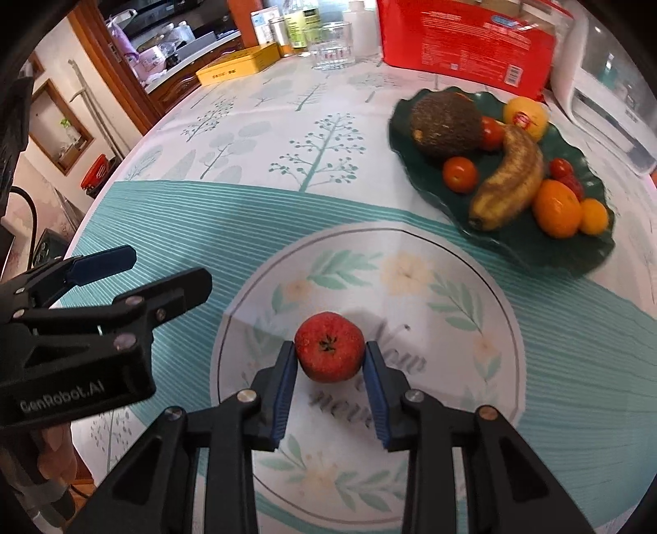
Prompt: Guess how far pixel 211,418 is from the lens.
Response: about 0.069 meters

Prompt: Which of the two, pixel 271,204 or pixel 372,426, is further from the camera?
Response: pixel 271,204

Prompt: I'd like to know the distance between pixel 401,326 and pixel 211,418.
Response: about 0.111 meters

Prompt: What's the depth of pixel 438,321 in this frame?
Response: about 0.139 meters

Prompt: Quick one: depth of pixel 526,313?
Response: about 0.128 meters

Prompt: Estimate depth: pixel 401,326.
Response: about 0.141 meters

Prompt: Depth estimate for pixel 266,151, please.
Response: about 0.226 meters

